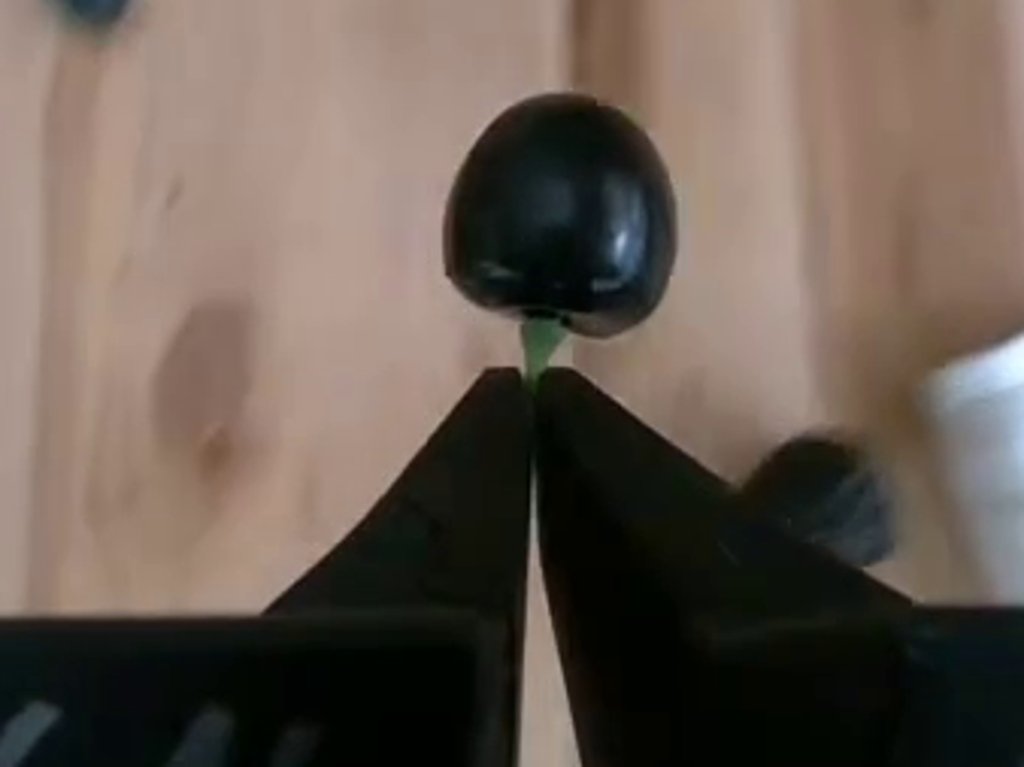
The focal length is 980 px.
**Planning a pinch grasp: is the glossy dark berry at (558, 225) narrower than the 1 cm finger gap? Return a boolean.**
False

